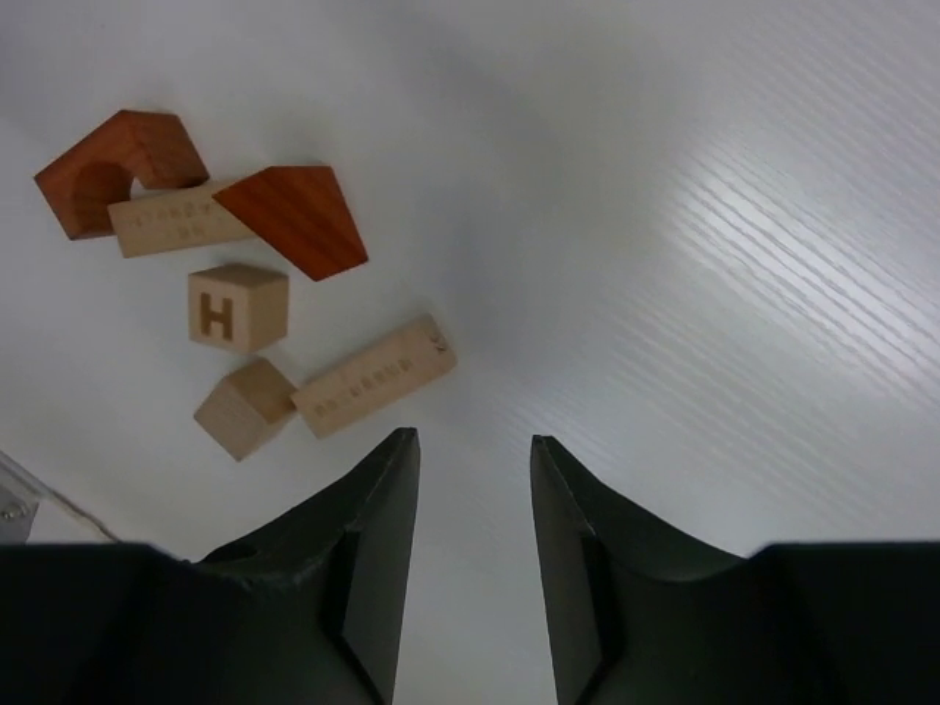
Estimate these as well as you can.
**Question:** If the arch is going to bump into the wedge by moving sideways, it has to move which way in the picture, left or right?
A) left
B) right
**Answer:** B) right

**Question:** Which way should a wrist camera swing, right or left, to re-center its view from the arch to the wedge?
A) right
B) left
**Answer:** A) right

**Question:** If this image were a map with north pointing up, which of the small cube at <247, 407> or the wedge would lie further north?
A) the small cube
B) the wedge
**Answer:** B) the wedge

